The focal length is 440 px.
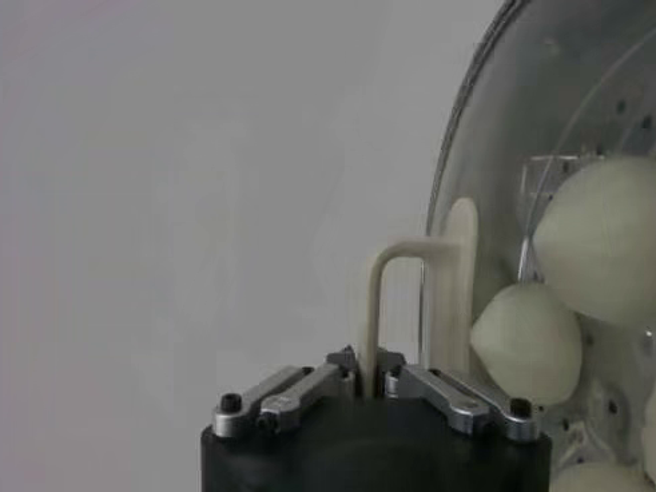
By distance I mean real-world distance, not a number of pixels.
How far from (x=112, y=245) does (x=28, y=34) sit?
0.749 feet

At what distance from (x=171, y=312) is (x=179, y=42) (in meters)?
0.29

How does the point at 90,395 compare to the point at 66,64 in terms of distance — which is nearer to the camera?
the point at 66,64

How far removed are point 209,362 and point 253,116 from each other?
277 millimetres

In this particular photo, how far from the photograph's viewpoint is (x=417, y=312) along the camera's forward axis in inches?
19.87

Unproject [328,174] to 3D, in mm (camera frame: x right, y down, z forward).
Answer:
(1, -79, 491)

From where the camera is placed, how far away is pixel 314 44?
0.47m

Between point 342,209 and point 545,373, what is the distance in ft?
0.93

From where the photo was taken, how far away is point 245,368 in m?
0.50

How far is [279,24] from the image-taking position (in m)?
0.47

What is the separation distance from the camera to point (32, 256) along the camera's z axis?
482 millimetres

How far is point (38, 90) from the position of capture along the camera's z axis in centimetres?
46.4

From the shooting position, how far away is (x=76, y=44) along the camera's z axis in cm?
46.1

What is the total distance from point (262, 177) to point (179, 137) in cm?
9.6

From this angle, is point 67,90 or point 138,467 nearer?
point 67,90

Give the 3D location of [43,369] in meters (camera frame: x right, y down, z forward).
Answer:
(-0.313, 0.136, 0.494)

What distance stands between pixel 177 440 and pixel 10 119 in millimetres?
388

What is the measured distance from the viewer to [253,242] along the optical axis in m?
0.49

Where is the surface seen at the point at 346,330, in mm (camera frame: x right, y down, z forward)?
(22, 97, 502)

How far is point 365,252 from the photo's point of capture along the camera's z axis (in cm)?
49.8
